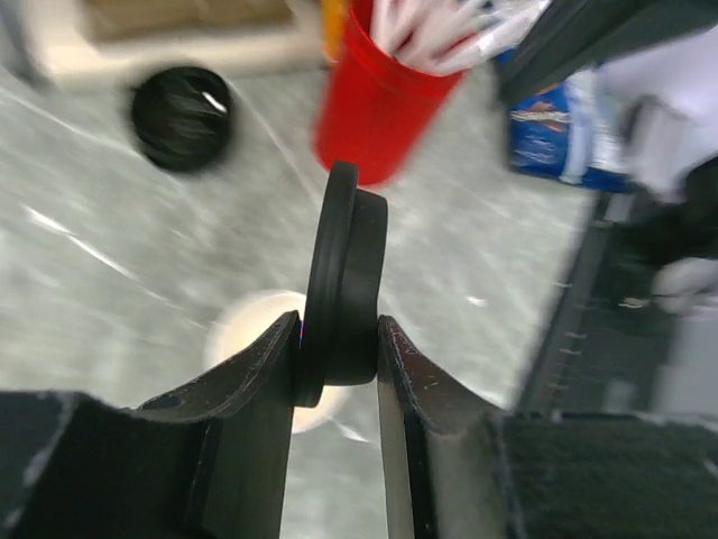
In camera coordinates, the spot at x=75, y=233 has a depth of 354 millimeters.
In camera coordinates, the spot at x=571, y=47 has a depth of 119 millimeters.
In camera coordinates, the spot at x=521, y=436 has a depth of 33 millimeters.
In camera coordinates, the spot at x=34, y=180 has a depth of 360 millimeters.
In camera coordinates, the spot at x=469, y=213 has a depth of 476 millimeters.
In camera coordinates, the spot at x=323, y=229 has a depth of 124 millimeters.
